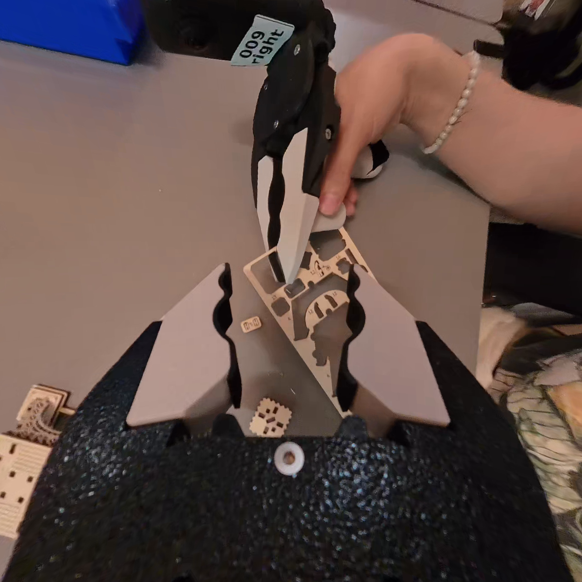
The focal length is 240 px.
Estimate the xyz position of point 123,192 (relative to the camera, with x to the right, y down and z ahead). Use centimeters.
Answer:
(-15.2, -9.0, 22.2)

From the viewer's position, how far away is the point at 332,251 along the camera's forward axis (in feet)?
0.760

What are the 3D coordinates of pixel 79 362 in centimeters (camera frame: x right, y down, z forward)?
(-16.6, 5.6, 19.2)

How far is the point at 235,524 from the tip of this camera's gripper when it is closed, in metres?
0.124

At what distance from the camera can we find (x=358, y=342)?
0.083 meters

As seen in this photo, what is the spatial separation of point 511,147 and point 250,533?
30.8 centimetres

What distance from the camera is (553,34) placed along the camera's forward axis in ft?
2.007

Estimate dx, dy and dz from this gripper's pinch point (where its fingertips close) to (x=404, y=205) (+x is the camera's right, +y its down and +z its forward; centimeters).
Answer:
(11.6, -7.2, 9.6)

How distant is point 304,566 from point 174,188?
26.1 centimetres

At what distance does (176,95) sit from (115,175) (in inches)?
4.12

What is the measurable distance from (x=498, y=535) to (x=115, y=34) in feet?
1.223

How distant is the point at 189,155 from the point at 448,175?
26.6cm

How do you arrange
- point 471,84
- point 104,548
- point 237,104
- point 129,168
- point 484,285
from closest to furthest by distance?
point 104,548 < point 471,84 < point 129,168 < point 237,104 < point 484,285

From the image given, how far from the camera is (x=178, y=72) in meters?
0.252

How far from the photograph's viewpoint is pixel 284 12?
14.6cm

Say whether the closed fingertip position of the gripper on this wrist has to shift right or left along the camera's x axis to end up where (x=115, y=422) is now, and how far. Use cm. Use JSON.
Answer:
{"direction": "left", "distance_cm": 4.3}

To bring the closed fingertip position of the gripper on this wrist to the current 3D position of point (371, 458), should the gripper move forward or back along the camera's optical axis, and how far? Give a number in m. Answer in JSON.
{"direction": "back", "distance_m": 0.103}

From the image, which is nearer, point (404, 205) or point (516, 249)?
point (404, 205)

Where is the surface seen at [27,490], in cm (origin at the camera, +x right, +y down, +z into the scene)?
(-15.4, 11.6, 14.3)

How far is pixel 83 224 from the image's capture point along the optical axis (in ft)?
0.699

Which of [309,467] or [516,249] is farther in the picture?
[516,249]

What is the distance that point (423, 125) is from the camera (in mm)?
211

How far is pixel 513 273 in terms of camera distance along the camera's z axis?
280 mm

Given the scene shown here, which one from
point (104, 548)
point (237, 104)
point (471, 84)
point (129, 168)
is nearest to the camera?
point (104, 548)

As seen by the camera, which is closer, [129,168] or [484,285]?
[129,168]

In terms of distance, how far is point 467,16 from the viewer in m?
0.314

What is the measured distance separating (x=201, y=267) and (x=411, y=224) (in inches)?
8.18
